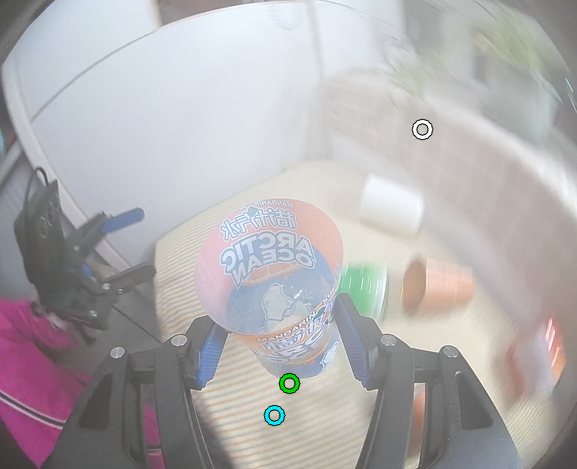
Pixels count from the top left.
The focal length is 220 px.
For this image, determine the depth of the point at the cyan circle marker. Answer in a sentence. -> I'd say 18.5 cm.
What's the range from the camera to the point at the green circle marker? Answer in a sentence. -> Its depth is about 20.8 cm.
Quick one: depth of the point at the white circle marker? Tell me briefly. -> Roughly 25.0 cm.
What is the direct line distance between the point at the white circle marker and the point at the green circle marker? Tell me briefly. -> About 37.9 cm, straight-line.
